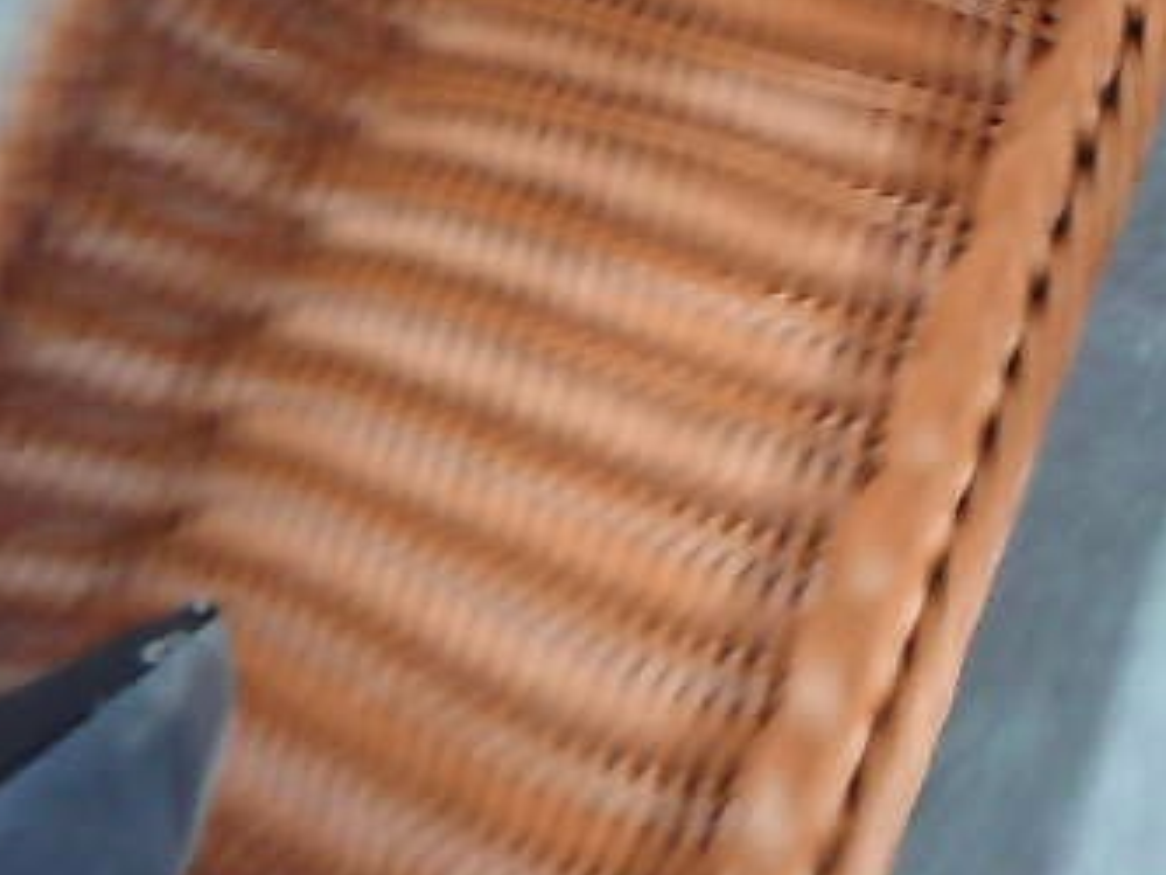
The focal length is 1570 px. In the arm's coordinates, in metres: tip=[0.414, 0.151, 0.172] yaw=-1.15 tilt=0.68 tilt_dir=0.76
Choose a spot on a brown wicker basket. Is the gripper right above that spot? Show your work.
Brown wicker basket: pixel (551, 201)
Going straight down, the gripper lands at: (964, 698)
Offset right in the picture ~ -0.086 m
Offset up in the picture ~ 0.097 m
Picture right, in the arm's axes = (cos(yaw), sin(yaw)) = (cos(-1.15), sin(-1.15)) = (0.408, -0.913)
Picture up, in the arm's axes = (-sin(yaw), cos(yaw)) = (0.913, 0.408)
Move = offset right * picture right + offset up * picture up = -0.086 * (0.408, -0.913) + 0.097 * (0.913, 0.408) = (0.053, 0.118) m
Target = tip + move = (0.414, 0.151) + (0.053, 0.118) = (0.467, 0.269) m
Distance to move = sqrt(0.053**2 + 0.118**2) = 0.129 m
Lined up (within 0.02 m)? 0.129 >= 0.02, so no
